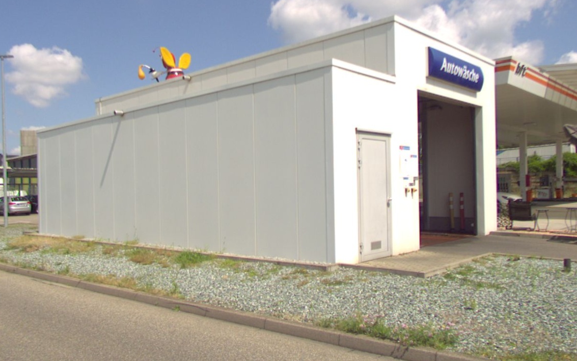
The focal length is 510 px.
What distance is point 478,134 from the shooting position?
13.5 metres

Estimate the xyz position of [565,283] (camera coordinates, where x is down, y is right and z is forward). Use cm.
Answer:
(135, 370, 723)

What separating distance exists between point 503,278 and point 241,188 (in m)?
4.61

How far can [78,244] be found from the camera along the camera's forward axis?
12.9 metres

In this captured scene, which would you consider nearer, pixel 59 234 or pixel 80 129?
pixel 80 129

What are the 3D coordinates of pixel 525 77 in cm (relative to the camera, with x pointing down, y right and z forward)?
(-346, 819, 1871)

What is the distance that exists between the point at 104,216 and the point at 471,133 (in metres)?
10.1

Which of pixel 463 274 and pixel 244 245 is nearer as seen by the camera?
pixel 463 274

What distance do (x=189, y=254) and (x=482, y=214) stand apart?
774 cm

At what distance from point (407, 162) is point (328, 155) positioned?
7.96 ft

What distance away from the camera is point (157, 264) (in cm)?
956

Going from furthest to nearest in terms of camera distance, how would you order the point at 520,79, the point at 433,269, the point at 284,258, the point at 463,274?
the point at 520,79, the point at 284,258, the point at 433,269, the point at 463,274

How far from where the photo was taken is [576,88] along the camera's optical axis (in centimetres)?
2469

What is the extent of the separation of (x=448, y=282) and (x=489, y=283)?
54cm

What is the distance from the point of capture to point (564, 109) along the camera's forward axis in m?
25.1

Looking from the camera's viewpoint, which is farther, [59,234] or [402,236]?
[59,234]

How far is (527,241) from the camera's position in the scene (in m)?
12.5

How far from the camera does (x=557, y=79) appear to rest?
22.4 metres

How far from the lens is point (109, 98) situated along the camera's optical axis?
54.2 feet

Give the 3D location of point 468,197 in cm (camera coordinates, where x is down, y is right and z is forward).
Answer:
(46, 488, 1444)

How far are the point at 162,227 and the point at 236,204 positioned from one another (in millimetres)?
2427

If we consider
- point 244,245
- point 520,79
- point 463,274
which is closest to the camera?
point 463,274

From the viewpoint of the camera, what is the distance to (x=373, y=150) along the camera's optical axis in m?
9.21
